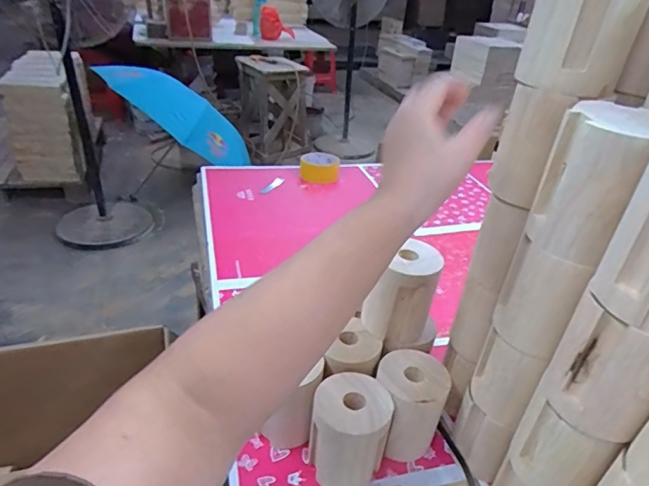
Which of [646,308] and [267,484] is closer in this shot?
[646,308]

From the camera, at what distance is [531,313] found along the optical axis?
383 mm

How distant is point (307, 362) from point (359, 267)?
0.070 m

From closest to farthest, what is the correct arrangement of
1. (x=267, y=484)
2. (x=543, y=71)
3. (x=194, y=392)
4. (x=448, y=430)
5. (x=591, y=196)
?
(x=194, y=392)
(x=591, y=196)
(x=543, y=71)
(x=267, y=484)
(x=448, y=430)

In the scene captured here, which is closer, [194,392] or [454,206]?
[194,392]

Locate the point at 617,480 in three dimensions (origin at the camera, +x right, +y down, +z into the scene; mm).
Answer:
(205, 166, 306)

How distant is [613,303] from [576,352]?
50mm

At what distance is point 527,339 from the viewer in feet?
1.295

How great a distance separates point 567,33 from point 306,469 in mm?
477

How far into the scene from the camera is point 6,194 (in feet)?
8.075

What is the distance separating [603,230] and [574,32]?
15.4 cm

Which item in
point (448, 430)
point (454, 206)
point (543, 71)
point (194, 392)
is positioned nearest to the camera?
point (194, 392)

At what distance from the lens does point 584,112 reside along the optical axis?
32.4 cm

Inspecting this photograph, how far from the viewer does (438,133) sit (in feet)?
1.095

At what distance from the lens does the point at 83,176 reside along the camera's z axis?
2.619 metres

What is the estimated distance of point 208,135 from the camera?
2.434 m

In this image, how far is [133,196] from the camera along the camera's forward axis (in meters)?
2.763

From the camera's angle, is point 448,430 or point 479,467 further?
point 448,430

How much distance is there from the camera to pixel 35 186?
2.572 meters

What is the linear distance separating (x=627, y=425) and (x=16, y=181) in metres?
2.889

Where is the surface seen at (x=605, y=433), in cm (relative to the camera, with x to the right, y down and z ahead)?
(20.3, 13.8, 31.9)

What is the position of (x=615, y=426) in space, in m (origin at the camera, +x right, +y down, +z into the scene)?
(0.207, 0.131, 0.314)

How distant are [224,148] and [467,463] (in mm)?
2254
